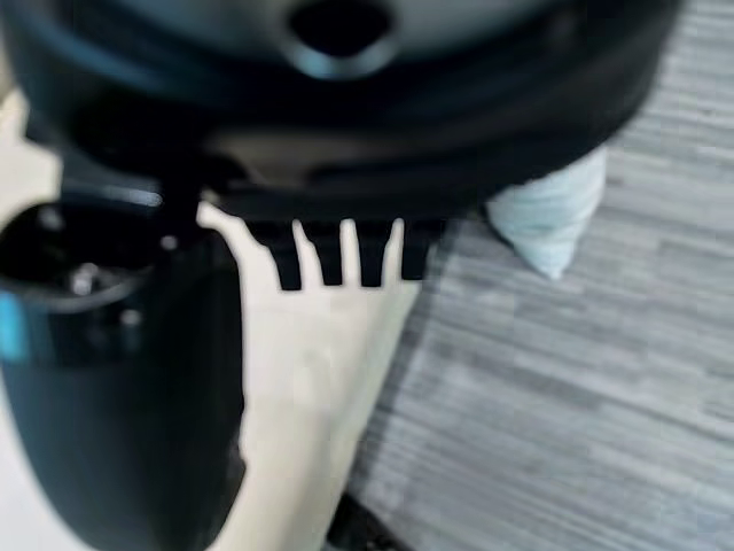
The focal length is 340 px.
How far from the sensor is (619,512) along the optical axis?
500 millimetres

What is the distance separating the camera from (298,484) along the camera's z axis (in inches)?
12.47

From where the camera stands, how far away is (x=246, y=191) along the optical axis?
6.5 centimetres

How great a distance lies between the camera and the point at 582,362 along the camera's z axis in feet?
1.949

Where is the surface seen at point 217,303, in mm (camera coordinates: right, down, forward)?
(-31, 3, 73)

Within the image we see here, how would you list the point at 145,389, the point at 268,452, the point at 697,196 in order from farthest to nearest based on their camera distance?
1. the point at 697,196
2. the point at 268,452
3. the point at 145,389

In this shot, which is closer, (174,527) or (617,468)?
(174,527)

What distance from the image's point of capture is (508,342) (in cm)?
63.4

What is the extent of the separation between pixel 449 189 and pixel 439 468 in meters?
0.606

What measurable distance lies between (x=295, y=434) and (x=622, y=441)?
1.734 ft

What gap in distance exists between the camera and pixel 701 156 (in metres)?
0.707

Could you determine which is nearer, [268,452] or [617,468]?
[268,452]

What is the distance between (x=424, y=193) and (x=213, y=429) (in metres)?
0.070

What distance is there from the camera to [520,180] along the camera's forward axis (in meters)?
0.064

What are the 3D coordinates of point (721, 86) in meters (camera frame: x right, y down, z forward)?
(0.804, -0.453, 0.764)

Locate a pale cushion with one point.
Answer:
[552,220]

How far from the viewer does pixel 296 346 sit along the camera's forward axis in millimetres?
289

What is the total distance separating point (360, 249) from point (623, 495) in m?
0.635
